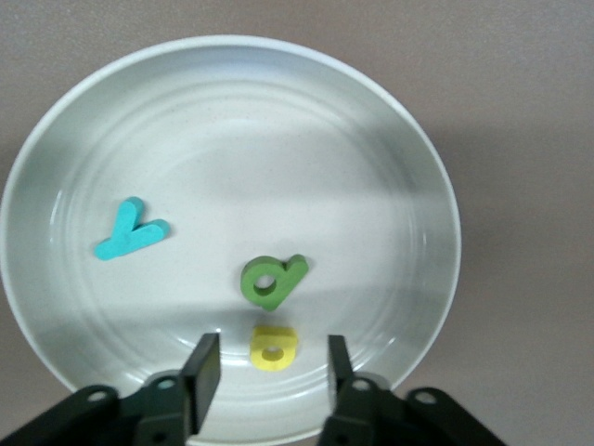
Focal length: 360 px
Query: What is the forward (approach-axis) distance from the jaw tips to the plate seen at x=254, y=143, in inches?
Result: 0.3 inches.
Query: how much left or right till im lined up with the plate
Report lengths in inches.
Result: Left by 0.4 inches.
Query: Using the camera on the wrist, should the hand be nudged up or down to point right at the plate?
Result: Up.
